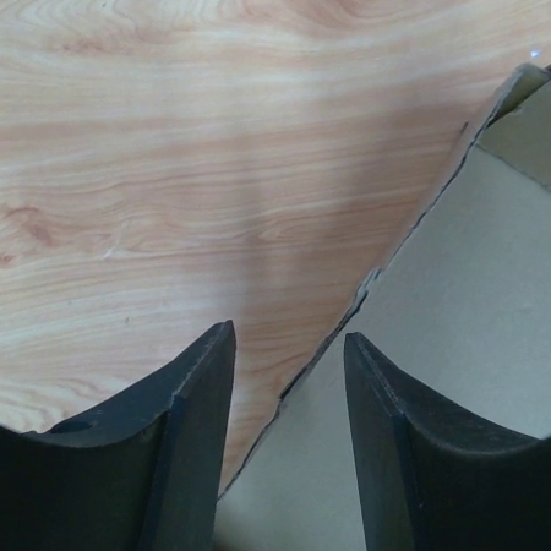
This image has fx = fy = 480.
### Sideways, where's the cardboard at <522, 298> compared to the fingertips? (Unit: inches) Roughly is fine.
4 inches to the right

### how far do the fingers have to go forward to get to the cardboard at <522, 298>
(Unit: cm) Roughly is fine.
4 centimeters

